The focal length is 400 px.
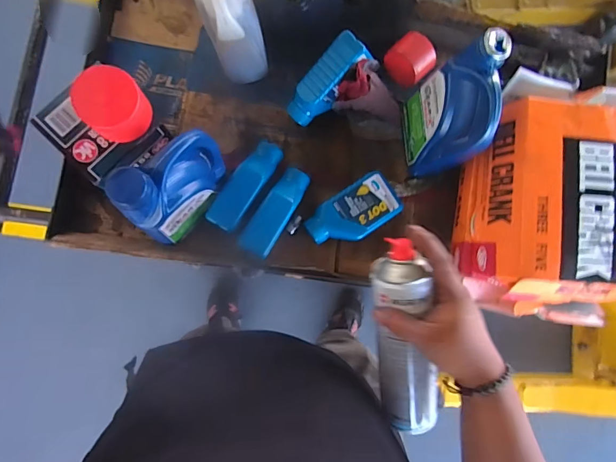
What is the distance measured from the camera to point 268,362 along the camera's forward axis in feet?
1.84

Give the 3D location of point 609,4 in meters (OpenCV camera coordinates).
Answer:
(1.090, -0.818, 1.416)

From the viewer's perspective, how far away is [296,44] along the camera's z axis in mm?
604

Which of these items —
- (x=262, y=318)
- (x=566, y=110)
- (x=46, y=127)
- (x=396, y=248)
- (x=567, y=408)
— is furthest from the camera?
(x=567, y=408)

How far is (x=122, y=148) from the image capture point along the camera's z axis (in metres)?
0.45

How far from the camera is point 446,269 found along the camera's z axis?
1.271 feet

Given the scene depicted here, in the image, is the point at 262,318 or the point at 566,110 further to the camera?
the point at 262,318

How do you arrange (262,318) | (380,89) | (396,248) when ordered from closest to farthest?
(396,248) → (380,89) → (262,318)

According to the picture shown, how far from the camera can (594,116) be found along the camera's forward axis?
0.50 meters

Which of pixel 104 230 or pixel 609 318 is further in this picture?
pixel 609 318

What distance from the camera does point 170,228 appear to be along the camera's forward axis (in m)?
0.49

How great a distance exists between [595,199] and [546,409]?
111.7 centimetres

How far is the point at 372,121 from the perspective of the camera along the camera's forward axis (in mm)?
638

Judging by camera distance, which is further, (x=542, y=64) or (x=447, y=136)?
(x=542, y=64)

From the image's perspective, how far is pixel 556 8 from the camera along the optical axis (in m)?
1.46

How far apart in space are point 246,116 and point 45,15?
32.1cm

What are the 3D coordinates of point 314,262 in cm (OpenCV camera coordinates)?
(1.0, 4.7, 60.4)

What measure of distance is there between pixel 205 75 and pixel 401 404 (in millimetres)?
540

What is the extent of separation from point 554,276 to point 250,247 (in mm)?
386

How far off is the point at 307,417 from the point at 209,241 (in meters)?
0.28

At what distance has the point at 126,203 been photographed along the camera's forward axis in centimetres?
39.7

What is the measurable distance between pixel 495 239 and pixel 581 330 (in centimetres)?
125.8

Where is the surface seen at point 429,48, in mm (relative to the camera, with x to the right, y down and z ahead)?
(184, -275, 599)
